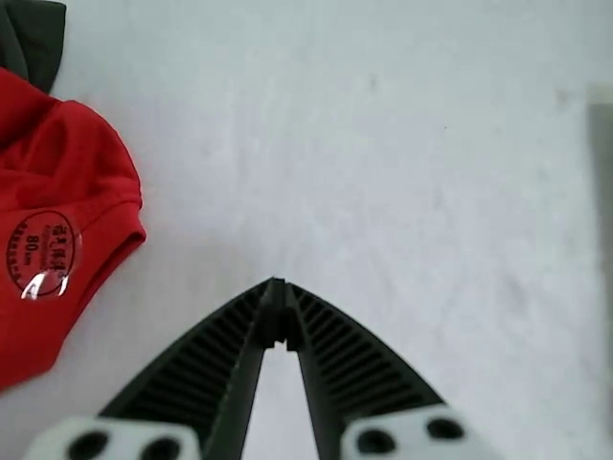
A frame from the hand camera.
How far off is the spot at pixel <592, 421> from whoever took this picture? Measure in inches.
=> approx. 5.9 in
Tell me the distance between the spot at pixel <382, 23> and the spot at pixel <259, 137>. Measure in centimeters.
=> approx. 7.8 cm
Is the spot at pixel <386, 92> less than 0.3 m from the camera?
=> yes
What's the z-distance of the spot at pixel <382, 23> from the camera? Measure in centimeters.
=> approx. 19.8 cm
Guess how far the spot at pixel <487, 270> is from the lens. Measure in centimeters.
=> approx. 16.7 cm
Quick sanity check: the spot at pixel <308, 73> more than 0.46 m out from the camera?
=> no
